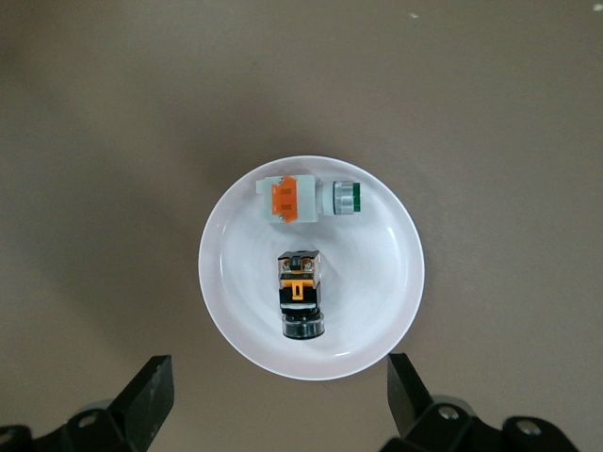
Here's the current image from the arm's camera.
In this wrist-cam shot, is the small green-capped cylinder at [346, 199] on the left or the right side of the fingers? Use a full sentence.
The lateral correction needed for the small green-capped cylinder at [346, 199] is to the right.
How far into the scene is the orange switch at [301, 294], counting from the camera? Use a full sentence.
The z-distance from the camera to the orange switch at [301, 294] is 27.9 cm.
How far away does the small green-capped cylinder at [346, 199] sit from the point where this was shot? Use a full sentence.
The camera sees the small green-capped cylinder at [346, 199] at a depth of 27.5 cm.
To aim straight at the small green-capped cylinder at [346, 199], how far up or down in the tool frame should the gripper travel? Use a full sentence.
Aligning the fingers with the small green-capped cylinder at [346, 199], as seen in the wrist camera, takes a vertical move of 6.8 cm up.
